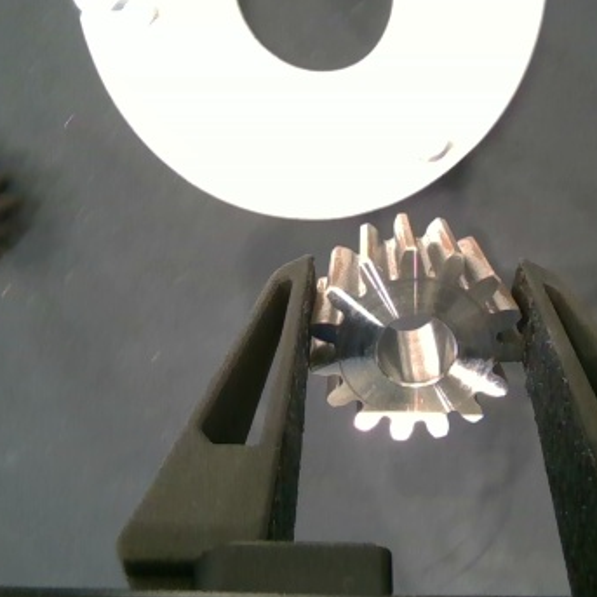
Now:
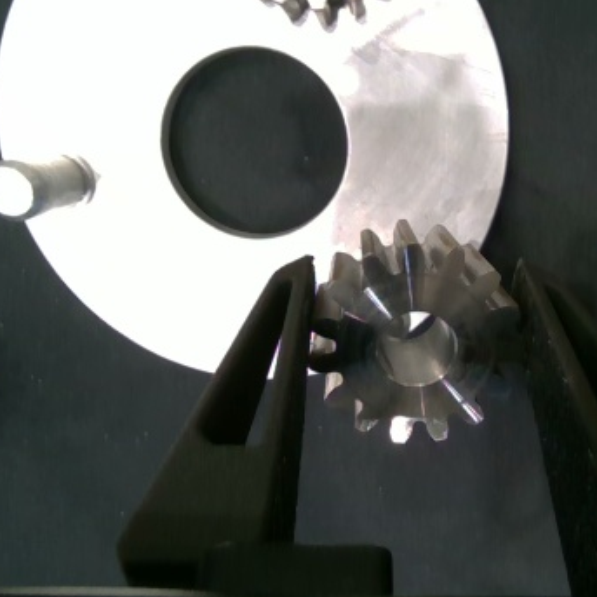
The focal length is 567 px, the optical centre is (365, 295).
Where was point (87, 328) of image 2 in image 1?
[139, 162]
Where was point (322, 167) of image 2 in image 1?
[368, 18]
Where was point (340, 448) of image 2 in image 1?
hidden
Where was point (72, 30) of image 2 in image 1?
out of view
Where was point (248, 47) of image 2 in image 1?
out of view
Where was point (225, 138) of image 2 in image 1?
out of view
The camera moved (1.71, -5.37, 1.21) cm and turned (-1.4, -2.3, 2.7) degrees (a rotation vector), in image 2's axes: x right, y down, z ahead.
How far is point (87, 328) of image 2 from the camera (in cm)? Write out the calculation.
Same point in image 1: (139, 162)
Lens distortion: small
Corrected for the turn = (139, 162) rotated by (1.4, 2.3, -2.7) degrees = (158, 160)
Parallax in y = 160 - 328 = -168 px
Pixels from centre = 160 - 295 = -135 px
Depth = (focal length * move down - pixels from centre * move ahead) / parallax = (567 * (-5.37) - (-135) * 1.21) / (-168) = (-3044.79 - (-163.35)) / (-168) = -2881.44 / (-168) = 17.2 cm
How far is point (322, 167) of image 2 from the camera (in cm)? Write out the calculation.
Same point in image 1: (368, 18)
Lens distortion: small
Corrected for the turn = (368, 18) rotated by (1.4, 2.3, -2.7) degrees = (377, 0)
Parallax in y = 0 - 167 = -167 px
Pixels from centre = 0 - 295 = -295 px
Depth = (focal length * move down - pixels from centre * move ahead) / parallax = (567 * (-5.37) - (-295) * 1.21) / (-167) = (-3044.79 - (-356.95)) / (-167) = -2687.84 / (-167) = 16.1 cm
